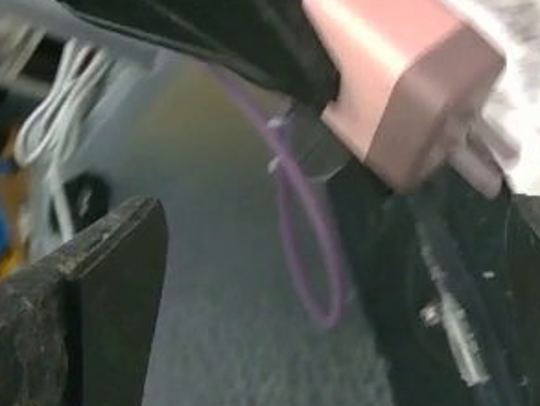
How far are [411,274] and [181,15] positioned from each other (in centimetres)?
30.8

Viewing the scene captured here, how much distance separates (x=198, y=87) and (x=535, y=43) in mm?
382

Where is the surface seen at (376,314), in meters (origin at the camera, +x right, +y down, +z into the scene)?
(0.067, 0.068, 0.496)

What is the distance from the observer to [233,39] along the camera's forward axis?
19.7 centimetres

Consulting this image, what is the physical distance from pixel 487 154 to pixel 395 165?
2.5 centimetres

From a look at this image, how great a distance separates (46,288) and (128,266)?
0.087ft

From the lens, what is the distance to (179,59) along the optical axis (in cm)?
80.2

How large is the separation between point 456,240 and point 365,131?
0.283m

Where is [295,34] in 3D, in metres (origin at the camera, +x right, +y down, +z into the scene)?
(0.006, -0.039, 0.183)

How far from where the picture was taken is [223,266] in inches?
25.46

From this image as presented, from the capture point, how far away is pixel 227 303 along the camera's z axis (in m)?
0.632

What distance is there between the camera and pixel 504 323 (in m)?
0.422

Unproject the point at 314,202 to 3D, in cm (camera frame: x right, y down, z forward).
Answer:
(3.3, -0.1, 56.9)

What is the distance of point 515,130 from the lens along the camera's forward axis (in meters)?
0.441

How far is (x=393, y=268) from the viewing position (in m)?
0.494

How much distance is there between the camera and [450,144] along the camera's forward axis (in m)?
0.188

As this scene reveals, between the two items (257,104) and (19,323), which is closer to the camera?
(19,323)

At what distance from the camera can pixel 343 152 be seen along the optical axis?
558 millimetres
